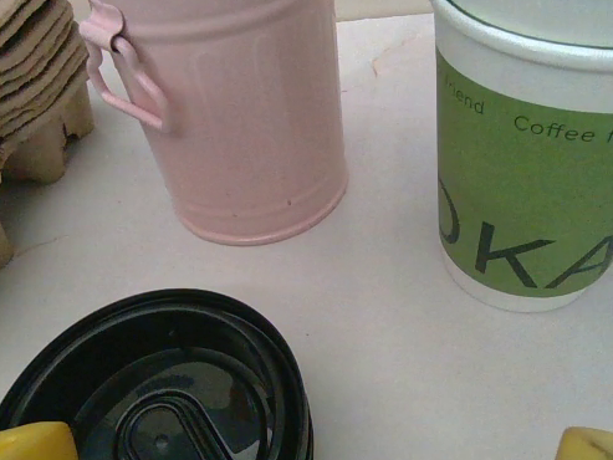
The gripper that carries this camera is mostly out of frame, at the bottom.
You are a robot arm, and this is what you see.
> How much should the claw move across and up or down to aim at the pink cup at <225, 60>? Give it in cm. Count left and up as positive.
3.0, 6.3
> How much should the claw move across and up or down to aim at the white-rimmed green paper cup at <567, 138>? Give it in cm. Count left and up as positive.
-6.1, 4.9
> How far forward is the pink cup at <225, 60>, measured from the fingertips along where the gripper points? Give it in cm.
10.5
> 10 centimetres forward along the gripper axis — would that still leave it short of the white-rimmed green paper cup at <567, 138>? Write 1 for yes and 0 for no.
0
